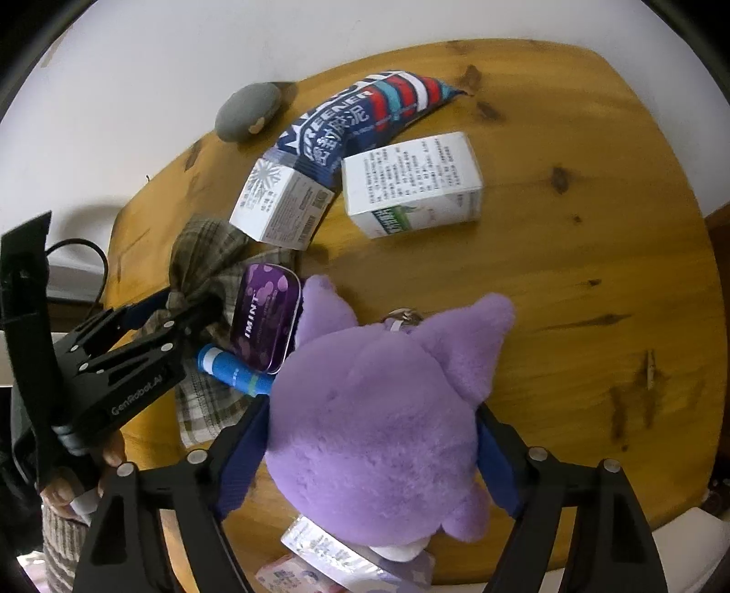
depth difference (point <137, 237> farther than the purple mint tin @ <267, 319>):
4.2 inches
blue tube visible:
Yes
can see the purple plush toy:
Yes
